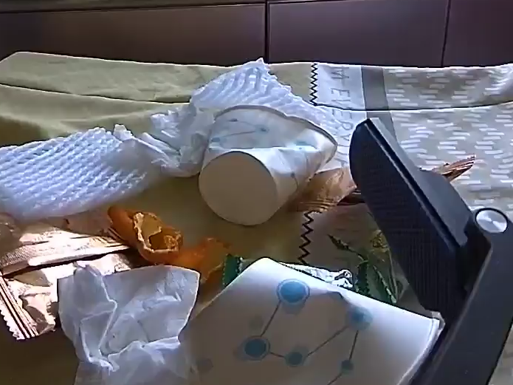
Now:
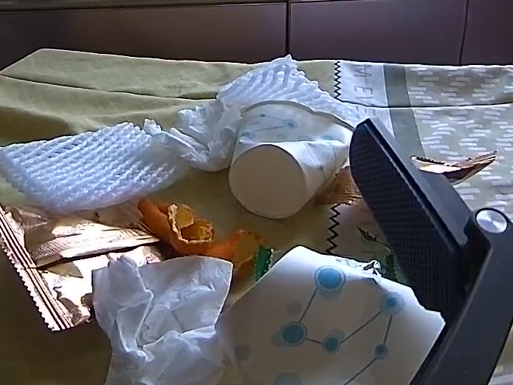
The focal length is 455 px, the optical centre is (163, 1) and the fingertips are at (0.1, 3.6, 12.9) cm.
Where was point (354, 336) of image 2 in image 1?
[319, 350]
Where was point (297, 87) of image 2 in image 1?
[269, 91]
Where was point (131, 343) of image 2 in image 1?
[94, 352]
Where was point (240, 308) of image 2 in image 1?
[201, 321]
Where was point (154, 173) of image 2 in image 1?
[124, 179]
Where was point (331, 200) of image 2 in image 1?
[304, 207]
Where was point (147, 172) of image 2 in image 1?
[116, 178]
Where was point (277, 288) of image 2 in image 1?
[239, 301]
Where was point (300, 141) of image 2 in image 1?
[271, 147]
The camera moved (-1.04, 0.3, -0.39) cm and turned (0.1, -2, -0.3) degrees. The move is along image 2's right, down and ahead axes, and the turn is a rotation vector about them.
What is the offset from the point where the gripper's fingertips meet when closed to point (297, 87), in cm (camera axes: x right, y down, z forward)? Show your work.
Match in image 1: (269, 91)
Lens distortion: too large to triangulate
Depth by eye ≈ 29.1 cm
Right of the camera ≈ 8.9 cm
Down from the camera ≈ 5.7 cm
Offset = (right, down, depth) − fingertips = (8.9, 5.7, 29.1) − (0.1, 3.6, 12.9) = (8.8, 2.1, 16.2) cm
Would closing now pinch that exact spot? no
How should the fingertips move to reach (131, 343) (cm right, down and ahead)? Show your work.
Match in image 1: (94, 352)
Lens distortion: too large to triangulate
Depth by eye ≈ 14.7 cm
Right of the camera ≈ -1.3 cm
Down from the camera ≈ 14.0 cm
Offset = (right, down, depth) − fingertips = (-1.3, 14.0, 14.7) − (0.1, 3.6, 12.9) = (-1.4, 10.4, 1.8) cm
Would closing now pinch that exact spot? no
